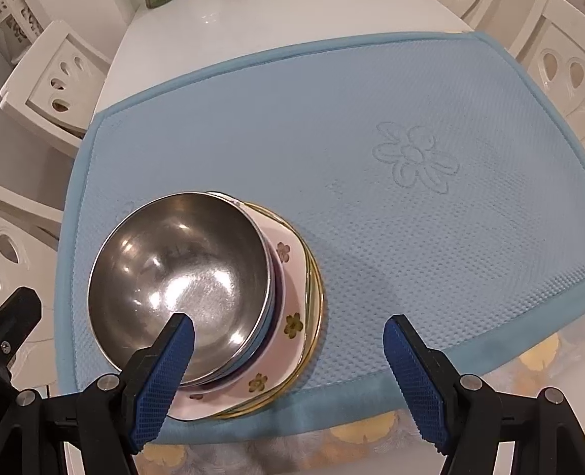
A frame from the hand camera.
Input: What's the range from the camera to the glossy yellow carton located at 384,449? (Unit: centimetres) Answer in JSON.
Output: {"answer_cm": null}
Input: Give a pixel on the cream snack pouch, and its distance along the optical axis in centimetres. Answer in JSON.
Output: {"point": null, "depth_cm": null}
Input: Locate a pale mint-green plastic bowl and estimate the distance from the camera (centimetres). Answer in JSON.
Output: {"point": null, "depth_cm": null}
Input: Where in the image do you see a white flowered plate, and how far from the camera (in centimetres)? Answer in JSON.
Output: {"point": [290, 324], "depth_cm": 22.4}
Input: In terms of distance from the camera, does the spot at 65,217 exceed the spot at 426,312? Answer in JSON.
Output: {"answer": true}
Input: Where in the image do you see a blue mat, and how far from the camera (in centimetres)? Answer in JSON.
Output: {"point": [384, 162], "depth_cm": 32.6}
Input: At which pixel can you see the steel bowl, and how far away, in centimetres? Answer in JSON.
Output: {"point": [181, 279], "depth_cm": 18.4}
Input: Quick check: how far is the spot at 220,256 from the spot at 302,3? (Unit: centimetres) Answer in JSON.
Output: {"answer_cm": 63.2}
